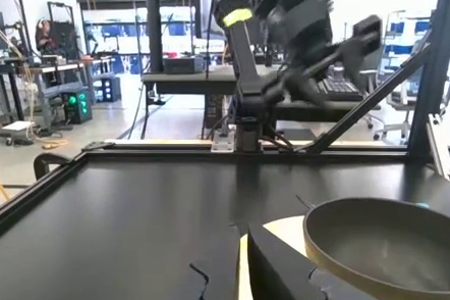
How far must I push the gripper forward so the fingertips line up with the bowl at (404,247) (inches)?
7.2 inches
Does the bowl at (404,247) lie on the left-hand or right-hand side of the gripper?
right
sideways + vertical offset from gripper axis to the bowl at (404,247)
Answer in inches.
right 6.9 inches / down 4.4 inches
